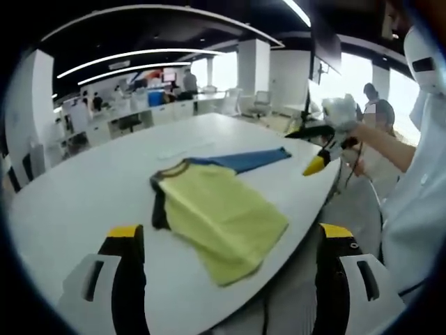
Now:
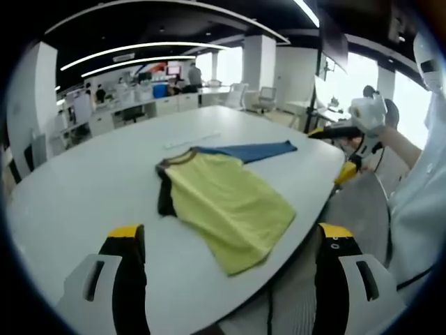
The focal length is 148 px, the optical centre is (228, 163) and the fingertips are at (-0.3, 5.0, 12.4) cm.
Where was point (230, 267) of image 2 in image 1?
[221, 278]
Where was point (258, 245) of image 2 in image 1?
[249, 256]
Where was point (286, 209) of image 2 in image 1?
[278, 220]
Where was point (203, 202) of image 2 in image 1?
[195, 214]
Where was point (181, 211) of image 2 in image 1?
[174, 224]
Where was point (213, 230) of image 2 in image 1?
[204, 243]
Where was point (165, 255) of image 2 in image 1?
[160, 267]
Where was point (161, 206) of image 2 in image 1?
[155, 219]
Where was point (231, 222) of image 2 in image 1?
[222, 235]
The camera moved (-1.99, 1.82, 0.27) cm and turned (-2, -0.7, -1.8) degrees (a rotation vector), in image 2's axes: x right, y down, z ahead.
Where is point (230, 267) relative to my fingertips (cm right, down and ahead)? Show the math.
Same point in image 1: (221, 278)
Lens distortion: too large to triangulate
Estimated depth ~ 21.6 cm
Right of the camera ~ 0.2 cm
Down from the camera ~ 18.3 cm
Offset = (right, down, depth) - fingertips = (0.2, 18.3, 21.6) - (-0.3, 5.0, 12.4) = (0.5, 13.3, 9.2) cm
Would closing now pinch that exact spot? no
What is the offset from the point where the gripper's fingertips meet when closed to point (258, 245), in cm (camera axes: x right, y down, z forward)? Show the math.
Same point in image 1: (249, 256)
Lens distortion: too large to triangulate
Estimated depth ~ 24.4 cm
Right of the camera ~ 5.5 cm
Down from the camera ~ 15.2 cm
Offset = (right, down, depth) - fingertips = (5.5, 15.2, 24.4) - (-0.3, 5.0, 12.4) = (5.8, 10.2, 12.0) cm
Would closing now pinch that exact spot? no
